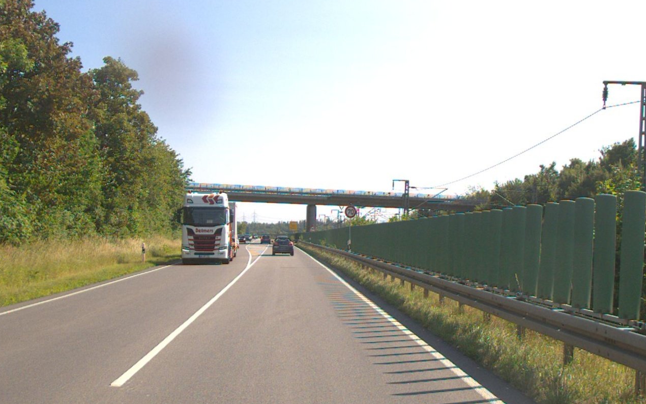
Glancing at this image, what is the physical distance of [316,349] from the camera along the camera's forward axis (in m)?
11.0

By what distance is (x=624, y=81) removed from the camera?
29.2 metres

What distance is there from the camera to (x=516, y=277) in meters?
11.9

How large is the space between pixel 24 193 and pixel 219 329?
2055 cm

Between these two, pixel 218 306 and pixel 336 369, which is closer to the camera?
pixel 336 369

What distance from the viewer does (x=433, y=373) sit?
9321 mm

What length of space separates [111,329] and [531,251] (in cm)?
669

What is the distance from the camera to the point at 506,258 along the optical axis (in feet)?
41.5

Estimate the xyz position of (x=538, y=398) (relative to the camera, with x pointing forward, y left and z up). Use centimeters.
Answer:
(777, -205, -178)

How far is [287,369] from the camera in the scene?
931 cm

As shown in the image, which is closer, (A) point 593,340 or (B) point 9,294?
(A) point 593,340

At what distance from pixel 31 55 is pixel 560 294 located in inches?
1115

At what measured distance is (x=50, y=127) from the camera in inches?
1301

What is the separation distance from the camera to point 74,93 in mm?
33065

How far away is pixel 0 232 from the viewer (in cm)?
2947

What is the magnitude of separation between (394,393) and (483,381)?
1.21 m

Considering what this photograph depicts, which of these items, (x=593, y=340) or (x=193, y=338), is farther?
(x=193, y=338)

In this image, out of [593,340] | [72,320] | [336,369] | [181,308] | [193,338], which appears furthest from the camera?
[181,308]

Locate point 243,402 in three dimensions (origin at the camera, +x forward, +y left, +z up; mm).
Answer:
(7575, 736, -1774)

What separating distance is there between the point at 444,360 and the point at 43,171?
2686cm

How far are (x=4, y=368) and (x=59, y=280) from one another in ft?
57.5

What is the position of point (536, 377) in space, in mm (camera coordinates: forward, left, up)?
(8547, -2236, -1744)

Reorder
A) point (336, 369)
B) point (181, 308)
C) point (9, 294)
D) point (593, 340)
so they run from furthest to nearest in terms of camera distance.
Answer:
point (9, 294), point (181, 308), point (336, 369), point (593, 340)
